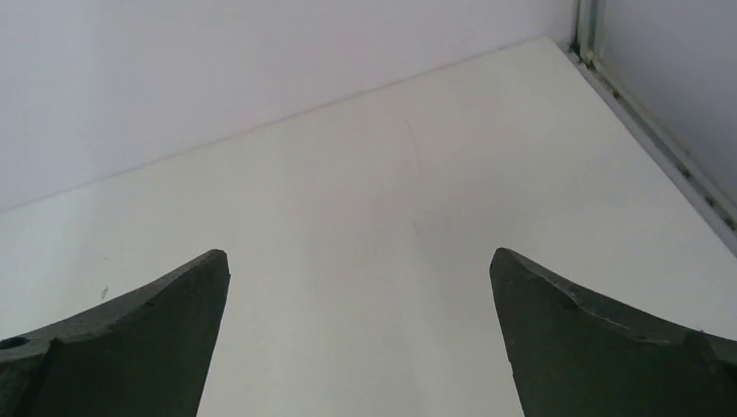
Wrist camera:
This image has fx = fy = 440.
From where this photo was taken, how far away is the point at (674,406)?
Depth: 2.5 inches.

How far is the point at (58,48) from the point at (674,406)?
approx 26.6 inches

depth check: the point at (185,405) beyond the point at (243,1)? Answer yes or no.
No

